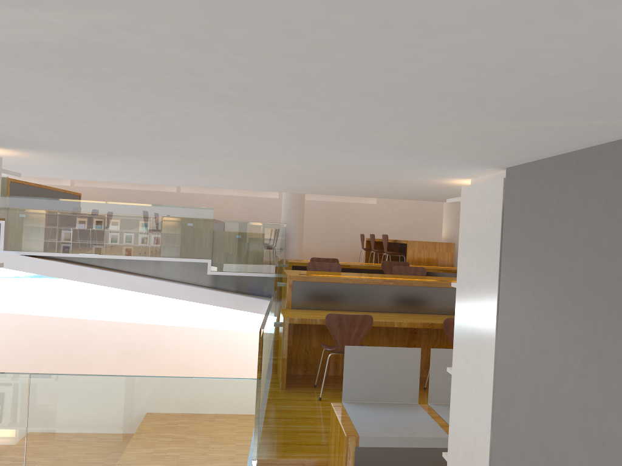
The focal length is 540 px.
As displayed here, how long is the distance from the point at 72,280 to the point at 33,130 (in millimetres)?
6749

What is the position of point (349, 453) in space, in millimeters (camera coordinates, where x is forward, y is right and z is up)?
(2631, 188, -1079)

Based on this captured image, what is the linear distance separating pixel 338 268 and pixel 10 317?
28.0 ft

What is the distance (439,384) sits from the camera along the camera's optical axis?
3.21m

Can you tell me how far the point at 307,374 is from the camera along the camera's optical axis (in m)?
5.02

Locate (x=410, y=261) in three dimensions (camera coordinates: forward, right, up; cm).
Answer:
(840, 155, -44)

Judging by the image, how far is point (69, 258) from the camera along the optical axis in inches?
309

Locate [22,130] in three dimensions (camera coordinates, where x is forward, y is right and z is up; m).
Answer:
(1.44, -0.77, 0.28)

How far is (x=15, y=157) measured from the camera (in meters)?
2.09

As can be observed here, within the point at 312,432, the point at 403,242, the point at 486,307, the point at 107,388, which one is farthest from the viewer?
the point at 403,242

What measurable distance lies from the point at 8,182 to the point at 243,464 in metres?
6.26

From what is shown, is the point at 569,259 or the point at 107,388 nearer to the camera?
the point at 569,259

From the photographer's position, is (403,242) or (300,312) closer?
(300,312)

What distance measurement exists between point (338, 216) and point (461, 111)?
10999 millimetres

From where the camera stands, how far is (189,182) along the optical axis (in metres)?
2.81

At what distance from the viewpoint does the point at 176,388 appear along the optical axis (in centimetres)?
295

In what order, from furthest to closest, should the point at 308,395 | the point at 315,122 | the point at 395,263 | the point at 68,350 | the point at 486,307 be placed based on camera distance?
1. the point at 68,350
2. the point at 395,263
3. the point at 308,395
4. the point at 486,307
5. the point at 315,122

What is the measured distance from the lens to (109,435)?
2.91m

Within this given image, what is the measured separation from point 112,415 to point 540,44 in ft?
9.54

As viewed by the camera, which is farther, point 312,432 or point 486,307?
point 312,432

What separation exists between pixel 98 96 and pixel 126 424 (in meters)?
2.38

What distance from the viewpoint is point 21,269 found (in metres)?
7.47

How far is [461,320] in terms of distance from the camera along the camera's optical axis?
197 centimetres
